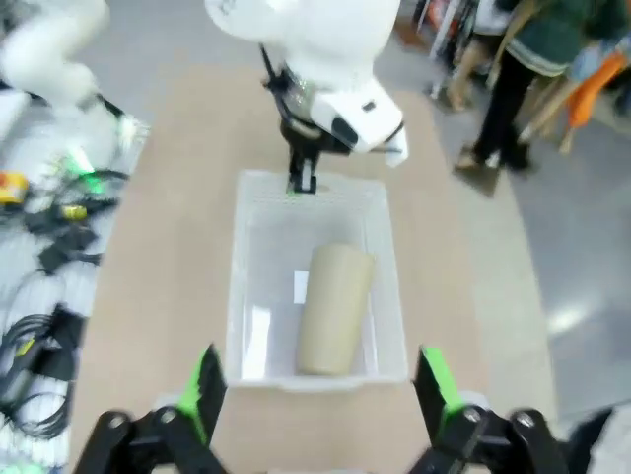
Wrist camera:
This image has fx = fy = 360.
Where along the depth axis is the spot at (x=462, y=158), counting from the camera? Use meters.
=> 1.917 m
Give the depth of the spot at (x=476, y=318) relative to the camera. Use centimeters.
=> 52.6 cm
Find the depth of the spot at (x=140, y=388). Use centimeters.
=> 40.2 cm
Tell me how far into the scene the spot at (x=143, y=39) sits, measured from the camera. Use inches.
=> 81.4 in
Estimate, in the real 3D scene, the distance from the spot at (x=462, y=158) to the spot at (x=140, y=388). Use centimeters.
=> 199.1 cm
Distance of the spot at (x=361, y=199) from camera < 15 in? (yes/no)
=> No
